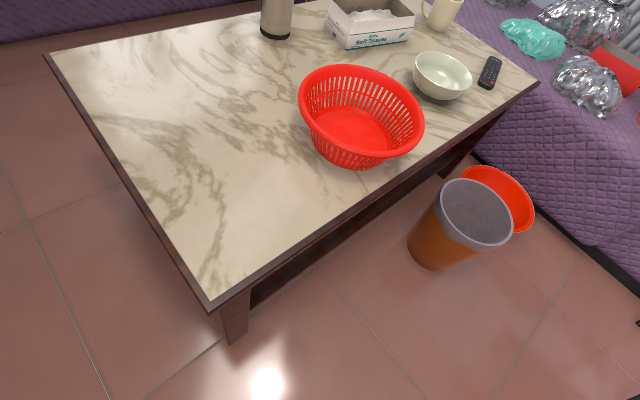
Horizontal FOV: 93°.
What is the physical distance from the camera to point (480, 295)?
105.2cm

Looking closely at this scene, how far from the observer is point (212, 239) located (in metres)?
0.464

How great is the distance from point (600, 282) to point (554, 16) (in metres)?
1.086

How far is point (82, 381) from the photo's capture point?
0.716 meters

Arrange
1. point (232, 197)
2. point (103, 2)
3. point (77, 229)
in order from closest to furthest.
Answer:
point (232, 197), point (77, 229), point (103, 2)

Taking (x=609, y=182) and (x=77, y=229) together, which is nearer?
(x=77, y=229)

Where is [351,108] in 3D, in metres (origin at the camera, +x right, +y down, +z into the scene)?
(0.070, -0.203, 0.680)

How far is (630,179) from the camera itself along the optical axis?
987 mm

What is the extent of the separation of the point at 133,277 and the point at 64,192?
36.9cm

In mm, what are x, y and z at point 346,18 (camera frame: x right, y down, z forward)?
(67, -456, 771)

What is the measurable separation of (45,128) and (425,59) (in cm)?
124.5

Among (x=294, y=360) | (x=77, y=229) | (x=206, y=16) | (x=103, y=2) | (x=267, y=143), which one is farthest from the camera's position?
(x=206, y=16)

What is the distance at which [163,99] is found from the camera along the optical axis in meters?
0.593

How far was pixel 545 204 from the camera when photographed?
4.001ft

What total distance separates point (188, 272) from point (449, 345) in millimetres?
842

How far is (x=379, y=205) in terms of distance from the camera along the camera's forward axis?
98.0 centimetres

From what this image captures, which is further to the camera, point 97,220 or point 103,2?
point 103,2

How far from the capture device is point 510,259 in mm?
1161

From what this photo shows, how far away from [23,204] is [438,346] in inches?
51.30

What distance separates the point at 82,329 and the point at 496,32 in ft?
5.548

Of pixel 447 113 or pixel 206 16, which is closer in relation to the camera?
pixel 447 113

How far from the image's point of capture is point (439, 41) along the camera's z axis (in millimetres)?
952

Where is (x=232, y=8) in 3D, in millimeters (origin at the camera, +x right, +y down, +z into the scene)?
(-480, -1051, 1686)
